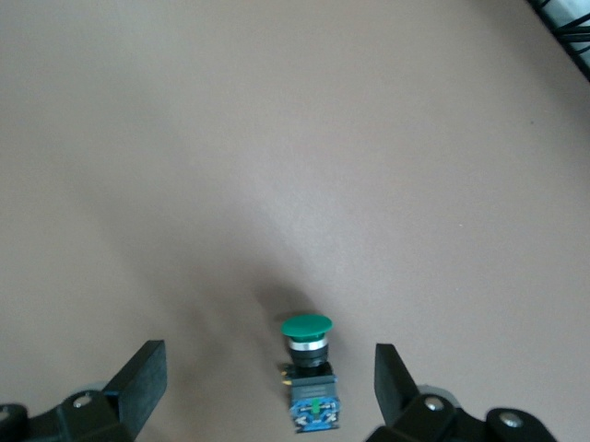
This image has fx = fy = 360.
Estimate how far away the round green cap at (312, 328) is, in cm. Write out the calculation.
Real size ≈ 3.5 cm
Edges: (281, 328), (330, 328)
Apparent size = 330 − 281 = 49 px
Depth = focal length × real size ÷ apparent size = 360 × 3.5 ÷ 49 = 25.7 cm
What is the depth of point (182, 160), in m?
0.288
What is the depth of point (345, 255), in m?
0.290
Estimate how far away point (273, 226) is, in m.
0.289
